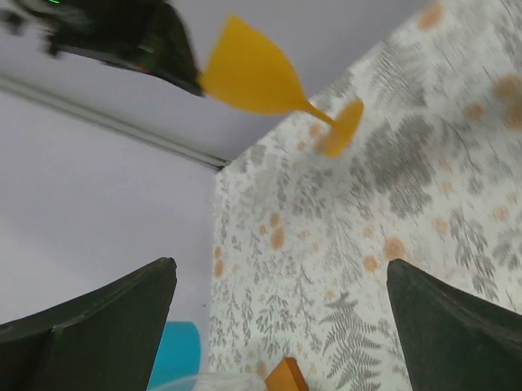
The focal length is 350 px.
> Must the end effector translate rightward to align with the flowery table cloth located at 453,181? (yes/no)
yes
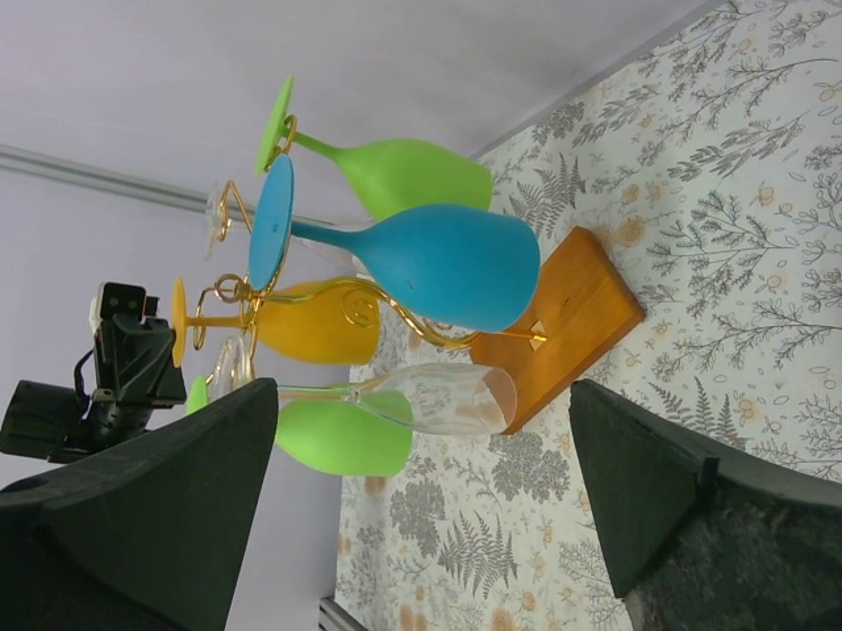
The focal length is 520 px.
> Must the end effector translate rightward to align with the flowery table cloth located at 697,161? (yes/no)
yes
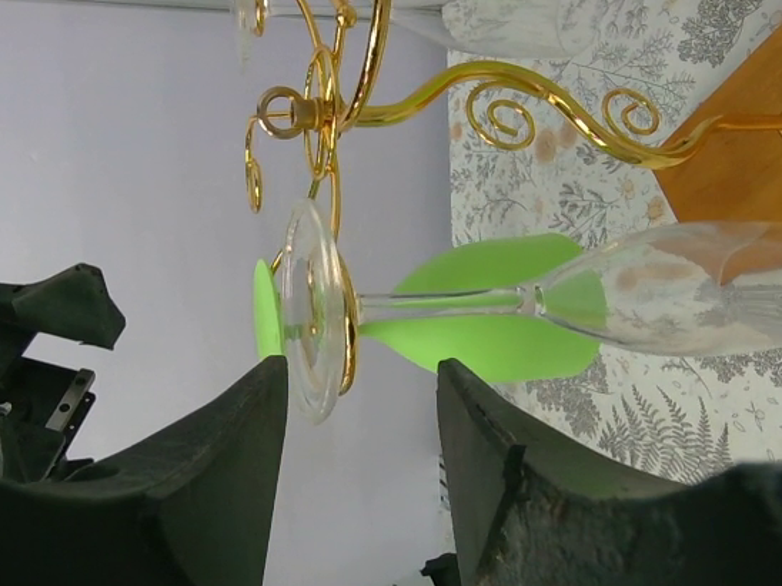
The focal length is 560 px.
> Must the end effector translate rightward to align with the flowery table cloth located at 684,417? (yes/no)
yes
